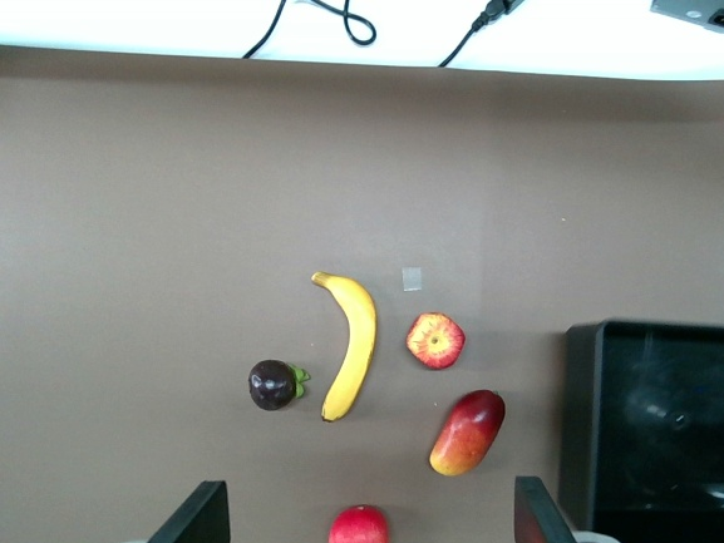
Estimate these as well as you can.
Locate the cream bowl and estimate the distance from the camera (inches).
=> I don't see the cream bowl anywhere in the frame.
